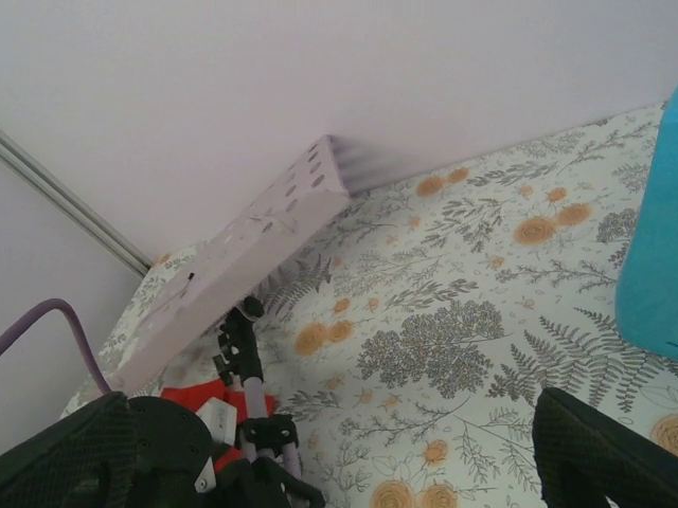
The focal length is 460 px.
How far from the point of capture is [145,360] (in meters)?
0.510

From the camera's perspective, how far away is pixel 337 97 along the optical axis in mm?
599

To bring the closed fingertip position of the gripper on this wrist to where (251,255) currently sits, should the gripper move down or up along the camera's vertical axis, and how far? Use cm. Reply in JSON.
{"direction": "up", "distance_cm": 3.3}

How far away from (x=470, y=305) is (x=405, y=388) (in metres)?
0.108

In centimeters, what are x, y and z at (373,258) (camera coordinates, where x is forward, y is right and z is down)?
(58.9, 4.4, 0.6)

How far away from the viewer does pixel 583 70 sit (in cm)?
51.2

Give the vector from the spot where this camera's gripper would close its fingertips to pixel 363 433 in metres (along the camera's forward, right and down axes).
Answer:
(0.332, 0.024, 0.134)

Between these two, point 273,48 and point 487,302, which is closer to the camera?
point 487,302

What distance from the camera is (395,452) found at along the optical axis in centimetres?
39.8

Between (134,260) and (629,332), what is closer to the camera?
(629,332)

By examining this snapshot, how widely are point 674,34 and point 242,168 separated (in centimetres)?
56.6

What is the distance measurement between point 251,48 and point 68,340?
2.000ft

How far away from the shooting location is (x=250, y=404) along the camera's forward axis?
43.4 cm

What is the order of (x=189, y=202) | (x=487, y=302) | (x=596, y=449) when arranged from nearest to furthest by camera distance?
(x=596, y=449)
(x=487, y=302)
(x=189, y=202)

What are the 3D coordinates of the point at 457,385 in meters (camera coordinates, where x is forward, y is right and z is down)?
(0.412, 0.107, 0.119)

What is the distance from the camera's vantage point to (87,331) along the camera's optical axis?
83.7 cm

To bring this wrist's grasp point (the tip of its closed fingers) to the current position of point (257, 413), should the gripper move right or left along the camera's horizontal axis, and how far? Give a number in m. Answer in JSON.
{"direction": "left", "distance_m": 0.076}

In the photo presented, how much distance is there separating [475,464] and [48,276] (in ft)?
2.562

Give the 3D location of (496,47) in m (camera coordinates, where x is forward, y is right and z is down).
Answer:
(0.513, 0.176, -0.232)

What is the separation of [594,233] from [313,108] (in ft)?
1.234

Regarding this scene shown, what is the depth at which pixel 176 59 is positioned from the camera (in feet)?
1.983

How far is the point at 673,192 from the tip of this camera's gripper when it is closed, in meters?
0.253

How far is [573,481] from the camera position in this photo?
8.2 centimetres

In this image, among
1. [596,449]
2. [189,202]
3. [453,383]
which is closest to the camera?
[596,449]

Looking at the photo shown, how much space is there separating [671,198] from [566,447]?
0.236 m

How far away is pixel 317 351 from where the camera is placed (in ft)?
1.733
